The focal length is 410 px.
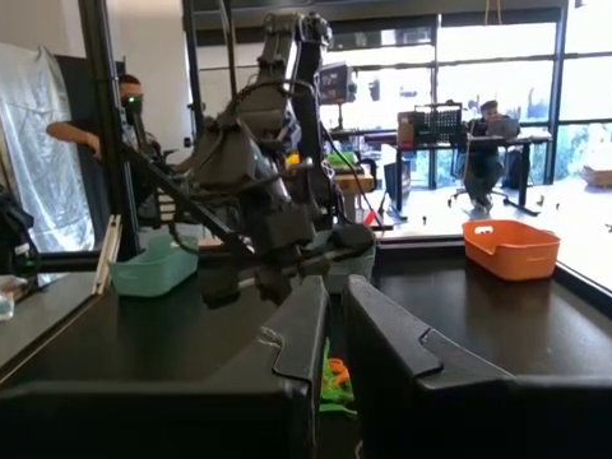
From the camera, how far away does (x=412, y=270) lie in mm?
694

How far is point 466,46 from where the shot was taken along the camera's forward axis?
3.687 metres

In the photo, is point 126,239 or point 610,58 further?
point 610,58

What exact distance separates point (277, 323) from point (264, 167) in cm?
33.2

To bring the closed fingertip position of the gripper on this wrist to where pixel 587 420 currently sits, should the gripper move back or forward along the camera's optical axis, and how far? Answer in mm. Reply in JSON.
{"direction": "back", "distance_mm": 73}

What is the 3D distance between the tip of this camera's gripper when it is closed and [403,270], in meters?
0.609

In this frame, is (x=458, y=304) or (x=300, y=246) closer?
(x=300, y=246)

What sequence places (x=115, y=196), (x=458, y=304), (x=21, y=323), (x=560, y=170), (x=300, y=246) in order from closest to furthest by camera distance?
(x=300, y=246) < (x=458, y=304) < (x=115, y=196) < (x=21, y=323) < (x=560, y=170)

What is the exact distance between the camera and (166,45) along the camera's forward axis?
3.016m

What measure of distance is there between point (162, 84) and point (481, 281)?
117.92 inches

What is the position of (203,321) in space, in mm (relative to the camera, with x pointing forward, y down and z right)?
(553, 123, -136)

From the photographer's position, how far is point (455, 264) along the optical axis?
0.710 m

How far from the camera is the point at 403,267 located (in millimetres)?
717

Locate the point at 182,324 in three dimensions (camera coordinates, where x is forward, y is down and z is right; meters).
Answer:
(0.548, 0.125, -0.162)

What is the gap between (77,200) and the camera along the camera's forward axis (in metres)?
2.098

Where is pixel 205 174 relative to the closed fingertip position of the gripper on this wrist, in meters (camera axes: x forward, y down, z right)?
(0.269, -0.069, -0.100)

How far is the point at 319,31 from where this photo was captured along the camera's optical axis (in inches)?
23.90

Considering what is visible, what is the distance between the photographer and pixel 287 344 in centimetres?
6.9

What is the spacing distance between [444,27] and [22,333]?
12.900ft

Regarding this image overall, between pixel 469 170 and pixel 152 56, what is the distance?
2705mm

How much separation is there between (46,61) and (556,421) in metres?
2.468

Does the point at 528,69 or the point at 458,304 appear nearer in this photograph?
the point at 458,304

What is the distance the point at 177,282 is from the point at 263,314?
0.190 meters

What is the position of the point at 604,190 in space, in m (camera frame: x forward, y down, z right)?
(3.902, -0.363, 2.798)

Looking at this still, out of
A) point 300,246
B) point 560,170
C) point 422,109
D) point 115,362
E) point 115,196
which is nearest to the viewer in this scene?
point 300,246

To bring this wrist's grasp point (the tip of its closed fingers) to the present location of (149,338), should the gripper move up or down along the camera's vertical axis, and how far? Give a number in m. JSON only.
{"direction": "down", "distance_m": 0.116}

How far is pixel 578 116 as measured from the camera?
3770 mm
